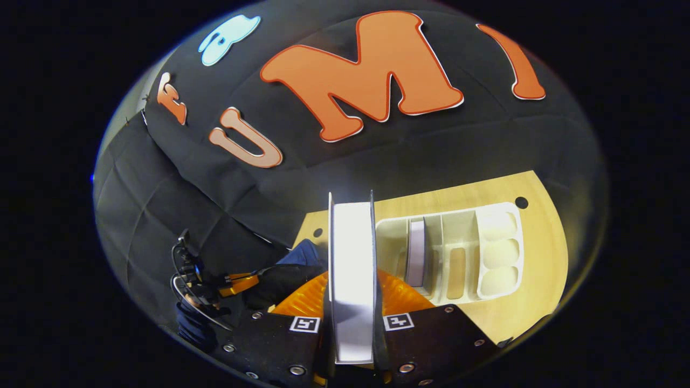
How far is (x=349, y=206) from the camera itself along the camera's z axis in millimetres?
138

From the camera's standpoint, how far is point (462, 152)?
398 mm

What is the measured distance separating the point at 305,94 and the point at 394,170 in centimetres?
36.8

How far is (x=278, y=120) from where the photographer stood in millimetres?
396

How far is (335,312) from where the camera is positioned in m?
0.096

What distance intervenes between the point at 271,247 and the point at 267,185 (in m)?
0.402

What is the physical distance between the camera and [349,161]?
0.523 metres

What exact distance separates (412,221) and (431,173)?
0.772 feet

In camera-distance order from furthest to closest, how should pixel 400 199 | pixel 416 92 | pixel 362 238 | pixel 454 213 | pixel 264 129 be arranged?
pixel 400 199, pixel 264 129, pixel 454 213, pixel 416 92, pixel 362 238

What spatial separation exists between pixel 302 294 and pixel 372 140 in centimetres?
42.2

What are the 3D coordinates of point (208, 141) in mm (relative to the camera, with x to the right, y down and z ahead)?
(-527, -244, 477)

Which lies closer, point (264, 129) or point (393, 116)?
point (393, 116)

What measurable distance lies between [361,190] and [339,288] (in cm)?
57.9

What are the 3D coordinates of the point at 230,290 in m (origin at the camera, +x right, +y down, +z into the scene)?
(-0.201, 0.183, 0.209)

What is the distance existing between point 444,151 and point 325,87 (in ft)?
1.180

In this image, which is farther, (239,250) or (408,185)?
(239,250)

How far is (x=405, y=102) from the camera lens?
0.977 ft

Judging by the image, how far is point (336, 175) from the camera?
1.966 ft

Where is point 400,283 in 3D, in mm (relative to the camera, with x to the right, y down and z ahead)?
(38, 69, 104)

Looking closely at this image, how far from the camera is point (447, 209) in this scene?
53.9 centimetres

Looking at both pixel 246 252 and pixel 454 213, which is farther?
pixel 246 252

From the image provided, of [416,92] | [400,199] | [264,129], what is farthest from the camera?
[400,199]

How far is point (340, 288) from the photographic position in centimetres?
10.7
